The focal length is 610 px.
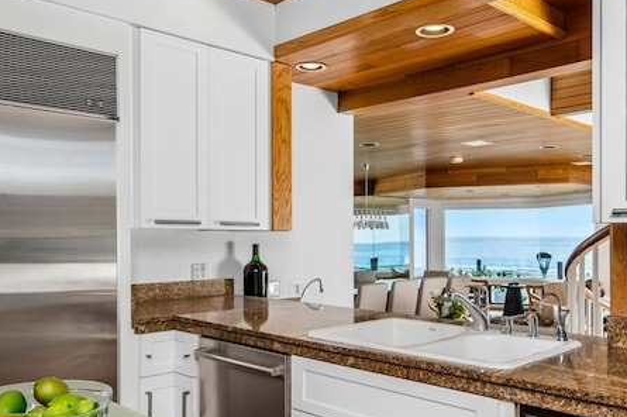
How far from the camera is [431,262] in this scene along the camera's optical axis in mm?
11852

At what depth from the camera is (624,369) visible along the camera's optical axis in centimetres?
167

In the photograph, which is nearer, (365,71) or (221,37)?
(221,37)

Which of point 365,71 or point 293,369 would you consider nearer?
point 293,369

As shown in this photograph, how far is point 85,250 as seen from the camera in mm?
2385

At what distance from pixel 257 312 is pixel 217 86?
109 cm

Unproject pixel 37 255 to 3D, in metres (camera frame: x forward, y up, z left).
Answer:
(2.24, -0.17, 1.01)

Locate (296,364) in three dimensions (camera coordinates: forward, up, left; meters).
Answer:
(2.16, -0.55, 0.06)

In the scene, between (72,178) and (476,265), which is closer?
(72,178)

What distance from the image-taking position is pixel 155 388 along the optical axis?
103 inches

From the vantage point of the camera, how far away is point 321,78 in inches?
143

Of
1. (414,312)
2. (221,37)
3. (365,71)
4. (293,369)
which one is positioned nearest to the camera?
(293,369)

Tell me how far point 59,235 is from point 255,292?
1.27 metres

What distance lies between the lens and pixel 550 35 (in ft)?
9.62

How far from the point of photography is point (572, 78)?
4178 millimetres

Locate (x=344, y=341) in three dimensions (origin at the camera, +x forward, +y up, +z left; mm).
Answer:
(2069, -453, -106)

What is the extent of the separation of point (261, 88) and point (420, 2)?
1.02 meters

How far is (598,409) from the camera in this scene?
1.43 m

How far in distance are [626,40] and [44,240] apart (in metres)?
2.03

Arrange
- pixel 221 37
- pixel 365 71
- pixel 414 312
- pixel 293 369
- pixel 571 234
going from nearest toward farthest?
pixel 293 369
pixel 221 37
pixel 365 71
pixel 414 312
pixel 571 234

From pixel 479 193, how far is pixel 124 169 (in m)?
8.60

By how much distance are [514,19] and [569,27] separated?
0.44 metres

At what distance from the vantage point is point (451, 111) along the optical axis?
4.47m
